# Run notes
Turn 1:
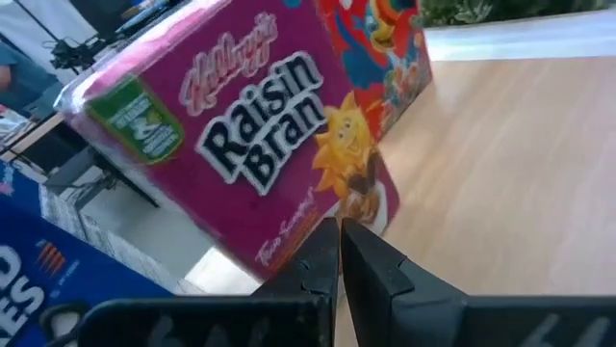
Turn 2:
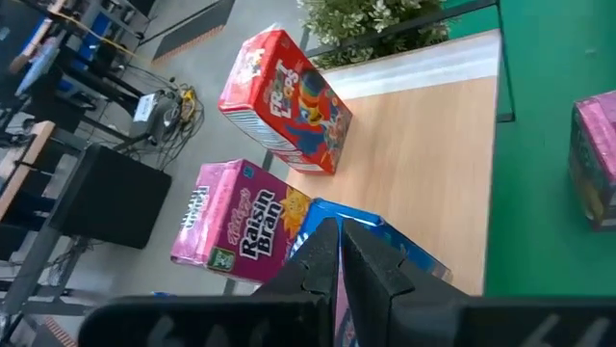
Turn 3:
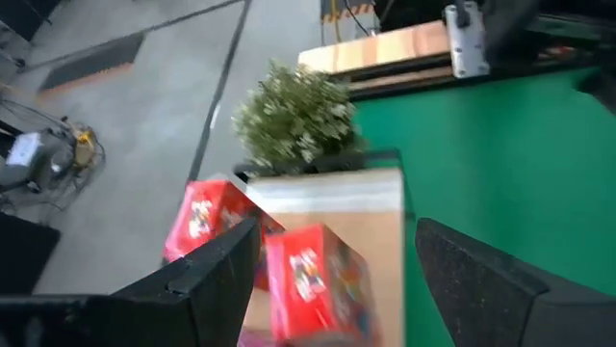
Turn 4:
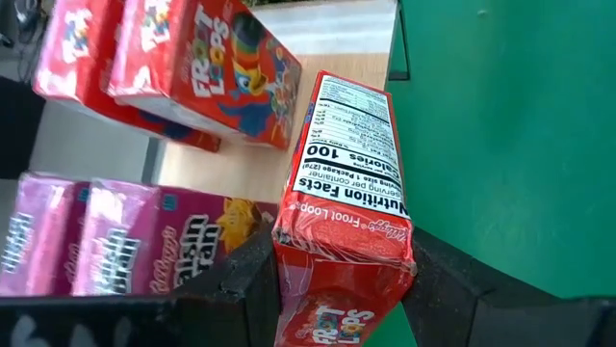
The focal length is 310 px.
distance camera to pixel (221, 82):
172 mm.
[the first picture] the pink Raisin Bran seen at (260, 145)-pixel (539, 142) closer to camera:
The pink Raisin Bran seen at (260, 145).
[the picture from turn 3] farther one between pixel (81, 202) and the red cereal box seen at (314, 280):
Pixel (81, 202).
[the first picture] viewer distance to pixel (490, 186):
146 mm.
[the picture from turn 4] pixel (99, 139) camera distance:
1720 mm.
